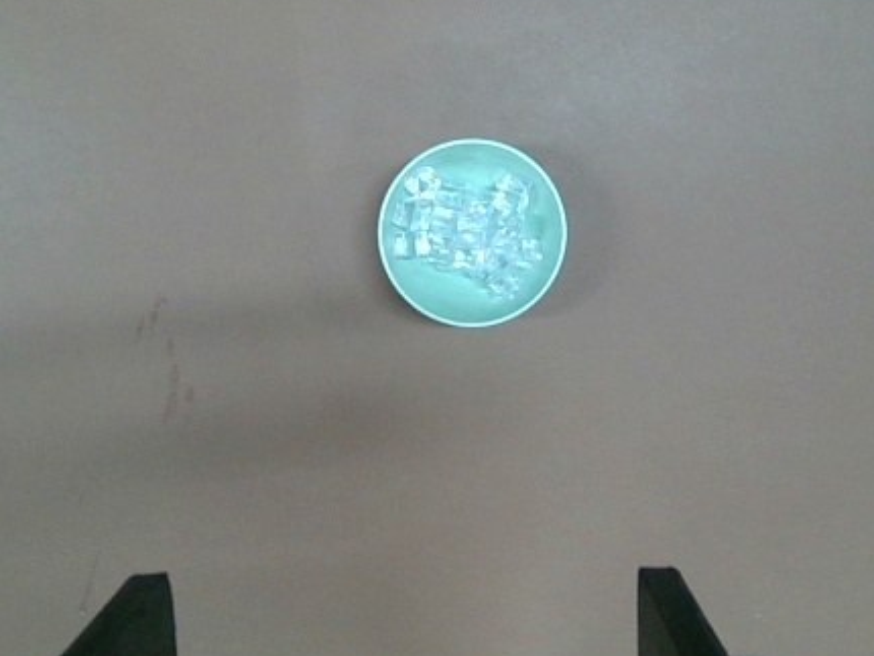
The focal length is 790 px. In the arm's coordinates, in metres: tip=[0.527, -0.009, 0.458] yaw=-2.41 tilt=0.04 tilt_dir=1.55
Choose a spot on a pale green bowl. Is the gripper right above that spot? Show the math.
Pale green bowl: at (446, 295)
Going straight down, the gripper lands at: (453, 293)
Offset right in the picture ≈ -0.005 m
Offset up in the picture ≈ -0.001 m
Picture right, in the arm's axes = (cos(yaw), sin(yaw)) = (cos(-2.41), sin(-2.41)) = (-0.744, -0.668)
Picture up, in the arm's axes = (-sin(yaw), cos(yaw)) = (0.668, -0.744)
Move = offset right × picture right + offset up × picture up = -0.005 × (-0.744, -0.668) + (-0.001) × (0.668, -0.744) = (0.003, 0.004) m
Goal = tip + move = (0.527, -0.009) + (0.003, 0.004) = (0.530, -0.005) m
Length of the move = √(0.003² + 0.004²) = 0.005 m
Lined up (within 0.02 m)? 0.005 < 0.02, so yes
